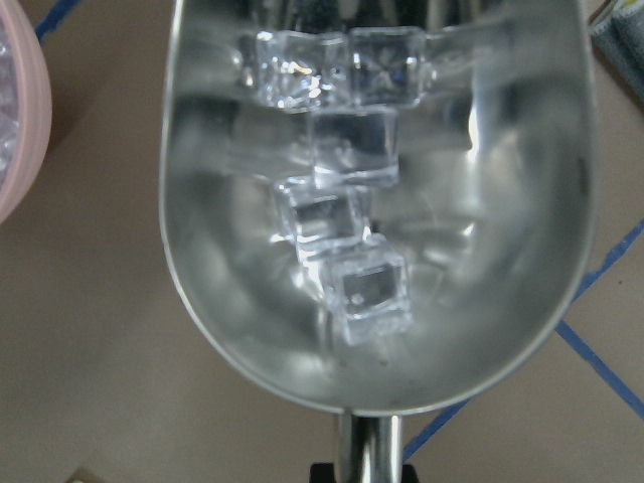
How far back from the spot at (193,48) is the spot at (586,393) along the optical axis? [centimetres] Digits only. 26.2
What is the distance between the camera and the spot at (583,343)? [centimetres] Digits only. 37.0
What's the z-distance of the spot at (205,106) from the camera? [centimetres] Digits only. 12.2
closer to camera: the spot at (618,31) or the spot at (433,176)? spot at (433,176)
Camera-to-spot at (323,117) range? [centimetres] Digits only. 12.9
